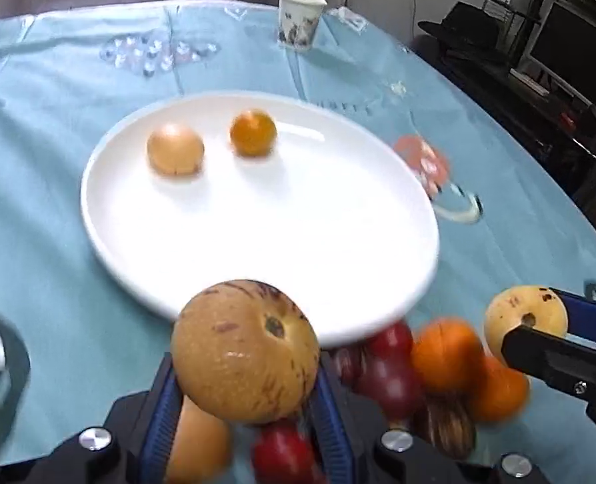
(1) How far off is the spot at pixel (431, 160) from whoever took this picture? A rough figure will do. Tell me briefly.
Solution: The z-distance from the camera to the spot at pixel (431, 160) is 0.43m.
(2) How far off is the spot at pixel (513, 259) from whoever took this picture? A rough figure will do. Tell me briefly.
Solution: The z-distance from the camera to the spot at pixel (513, 259) is 0.34m.
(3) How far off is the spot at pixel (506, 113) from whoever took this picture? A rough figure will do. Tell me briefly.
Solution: The z-distance from the camera to the spot at pixel (506, 113) is 1.04m.
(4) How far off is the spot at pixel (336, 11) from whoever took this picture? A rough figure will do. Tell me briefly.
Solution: The z-distance from the camera to the spot at pixel (336, 11) is 0.74m.
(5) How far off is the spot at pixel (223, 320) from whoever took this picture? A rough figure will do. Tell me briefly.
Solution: The z-distance from the camera to the spot at pixel (223, 320) is 0.10m.
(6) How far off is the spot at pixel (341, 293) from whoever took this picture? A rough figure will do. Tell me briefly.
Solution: The z-distance from the camera to the spot at pixel (341, 293) is 0.27m.
